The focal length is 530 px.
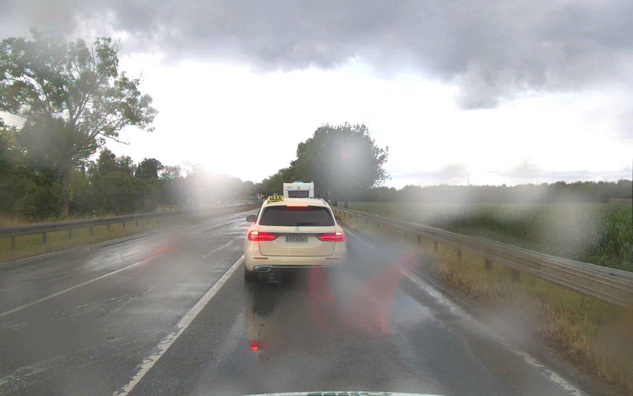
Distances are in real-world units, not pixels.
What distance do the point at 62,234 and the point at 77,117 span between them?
487 inches

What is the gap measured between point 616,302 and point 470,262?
17.7ft

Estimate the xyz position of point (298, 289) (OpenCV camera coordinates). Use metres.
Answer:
(-0.37, 1.47, 8.61)

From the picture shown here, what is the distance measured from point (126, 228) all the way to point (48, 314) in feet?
69.1

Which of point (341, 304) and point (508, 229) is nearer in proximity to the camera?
point (341, 304)

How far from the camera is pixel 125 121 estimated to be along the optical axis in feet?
112

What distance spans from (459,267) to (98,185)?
2231 inches

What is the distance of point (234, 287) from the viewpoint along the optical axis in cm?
894

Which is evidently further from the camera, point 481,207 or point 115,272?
point 481,207

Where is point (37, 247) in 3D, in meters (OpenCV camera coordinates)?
(-9.25, 1.64, 17.29)

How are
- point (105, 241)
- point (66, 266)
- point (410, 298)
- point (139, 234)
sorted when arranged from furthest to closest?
point (139, 234) → point (105, 241) → point (66, 266) → point (410, 298)

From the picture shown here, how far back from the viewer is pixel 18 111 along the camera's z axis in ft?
96.5

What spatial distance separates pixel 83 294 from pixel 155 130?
2836 centimetres

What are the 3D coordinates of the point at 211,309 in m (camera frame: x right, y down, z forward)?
(-1.51, 1.50, 7.31)

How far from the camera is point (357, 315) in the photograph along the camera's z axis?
696 cm

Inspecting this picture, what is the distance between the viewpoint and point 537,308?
254 inches

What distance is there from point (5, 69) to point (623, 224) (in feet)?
99.3

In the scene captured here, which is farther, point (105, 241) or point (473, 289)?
point (105, 241)

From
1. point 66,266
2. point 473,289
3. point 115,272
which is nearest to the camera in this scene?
point 473,289

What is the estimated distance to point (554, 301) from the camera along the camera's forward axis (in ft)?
22.1

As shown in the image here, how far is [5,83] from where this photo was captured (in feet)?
91.7

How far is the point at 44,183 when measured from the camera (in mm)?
47430

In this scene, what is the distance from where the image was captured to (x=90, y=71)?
33.0 m
